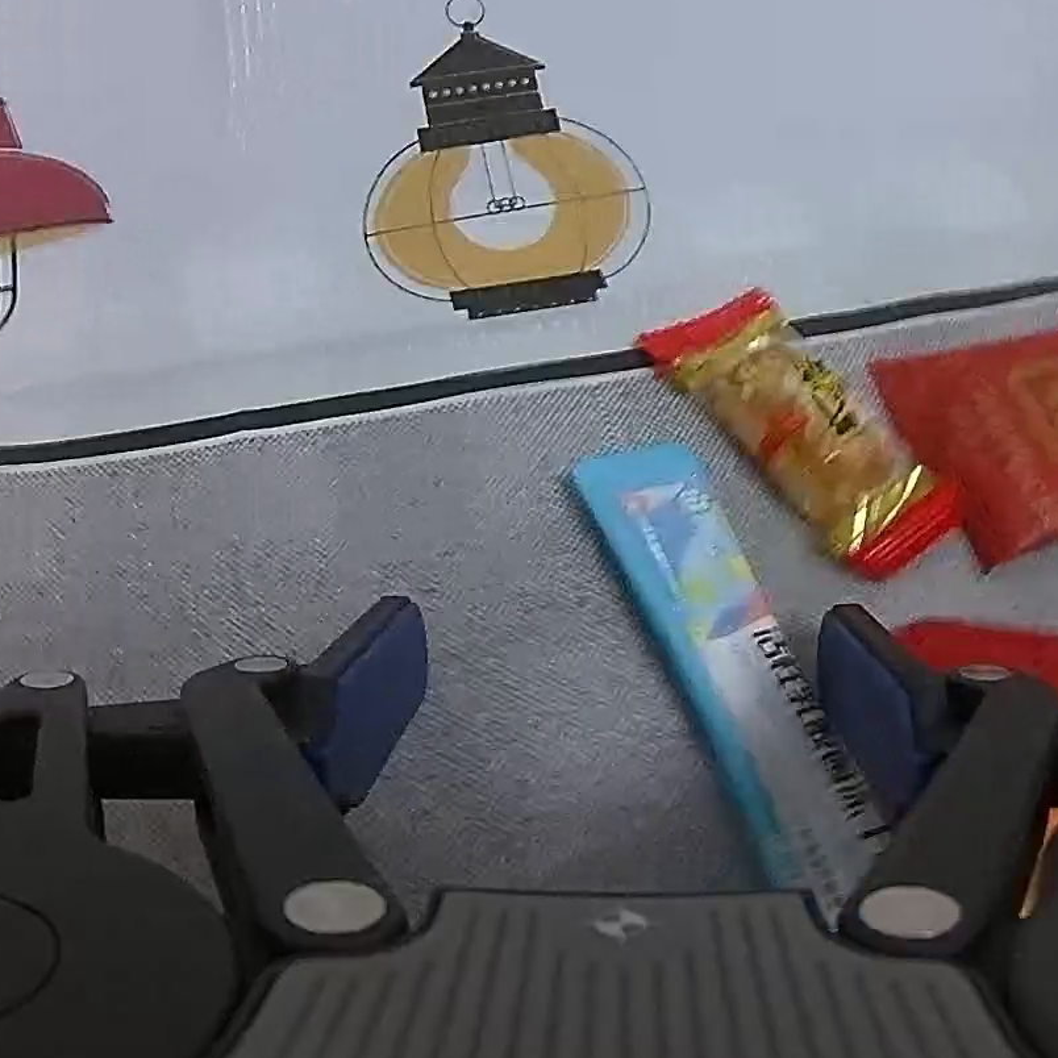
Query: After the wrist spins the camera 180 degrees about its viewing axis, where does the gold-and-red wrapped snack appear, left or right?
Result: Left.
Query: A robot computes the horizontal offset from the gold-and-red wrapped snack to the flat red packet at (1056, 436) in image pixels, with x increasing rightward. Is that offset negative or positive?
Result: Positive.
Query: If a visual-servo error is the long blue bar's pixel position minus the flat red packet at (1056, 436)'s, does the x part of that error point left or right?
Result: Left.
